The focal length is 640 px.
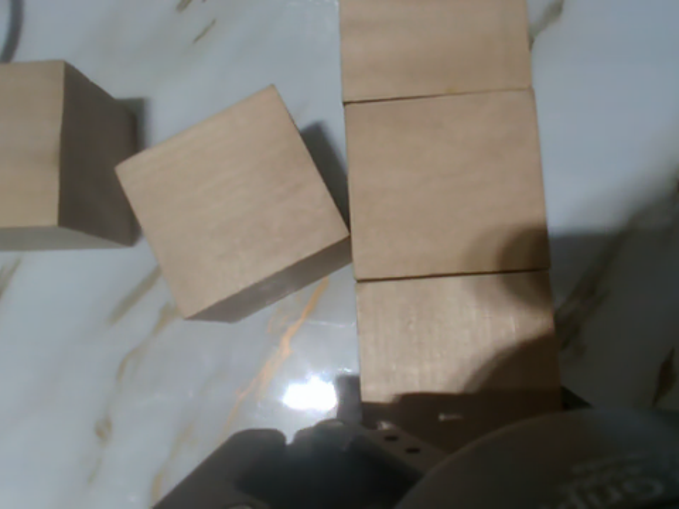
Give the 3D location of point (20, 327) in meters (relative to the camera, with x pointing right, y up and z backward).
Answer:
(-0.135, -0.031, -0.272)

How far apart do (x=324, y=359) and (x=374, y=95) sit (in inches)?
4.21

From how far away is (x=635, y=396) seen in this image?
0.240 meters

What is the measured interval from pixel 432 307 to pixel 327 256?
0.138 ft

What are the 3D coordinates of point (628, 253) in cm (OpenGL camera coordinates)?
(11.2, 0.0, -24.8)

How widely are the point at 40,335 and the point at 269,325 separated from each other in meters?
0.098

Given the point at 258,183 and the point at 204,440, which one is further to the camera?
the point at 204,440

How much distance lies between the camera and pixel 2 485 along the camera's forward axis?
26.4cm

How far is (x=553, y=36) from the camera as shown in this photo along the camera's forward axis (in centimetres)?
26.2

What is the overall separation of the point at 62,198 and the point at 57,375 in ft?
0.289

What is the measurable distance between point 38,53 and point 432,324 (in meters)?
0.217

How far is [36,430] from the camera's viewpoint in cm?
26.5

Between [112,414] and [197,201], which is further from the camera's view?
[112,414]

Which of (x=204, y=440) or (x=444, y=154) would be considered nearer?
(x=444, y=154)

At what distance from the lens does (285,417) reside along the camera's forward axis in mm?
254

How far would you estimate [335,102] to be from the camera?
10.61 inches

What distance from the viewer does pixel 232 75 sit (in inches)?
10.87

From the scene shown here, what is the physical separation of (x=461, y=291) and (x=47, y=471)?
187 millimetres

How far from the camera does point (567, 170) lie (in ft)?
0.835

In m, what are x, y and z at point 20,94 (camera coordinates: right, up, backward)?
(-0.110, 0.055, -0.222)

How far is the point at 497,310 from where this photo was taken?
0.194 m
